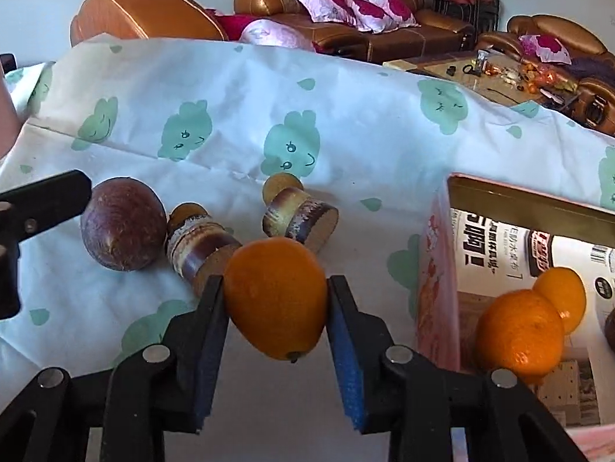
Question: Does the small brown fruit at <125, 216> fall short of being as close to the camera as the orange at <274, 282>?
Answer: yes

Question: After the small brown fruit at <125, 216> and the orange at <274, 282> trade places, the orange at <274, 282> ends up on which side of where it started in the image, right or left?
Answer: left

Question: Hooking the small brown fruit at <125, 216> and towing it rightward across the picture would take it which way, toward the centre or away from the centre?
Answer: toward the centre

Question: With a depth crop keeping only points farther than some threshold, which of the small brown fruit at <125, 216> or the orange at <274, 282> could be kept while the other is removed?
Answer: the small brown fruit

